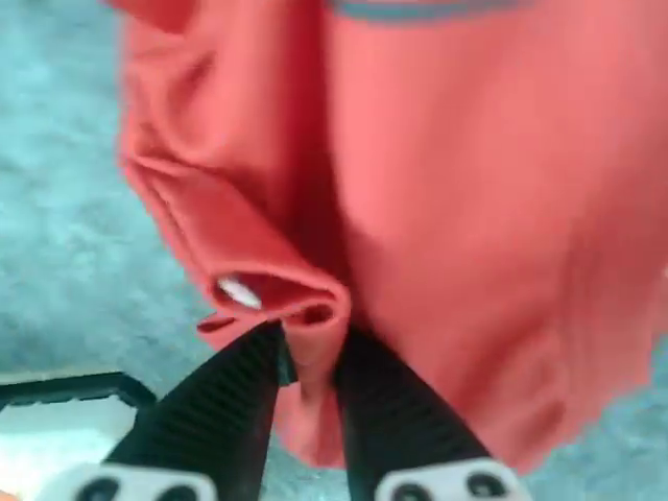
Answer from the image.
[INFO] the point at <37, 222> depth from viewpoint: 12.9 cm.
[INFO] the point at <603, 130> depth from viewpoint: 9.1 cm.
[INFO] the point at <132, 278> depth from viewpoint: 13.5 cm.
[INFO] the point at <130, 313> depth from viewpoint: 14.2 cm.
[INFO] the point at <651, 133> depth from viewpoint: 9.2 cm.
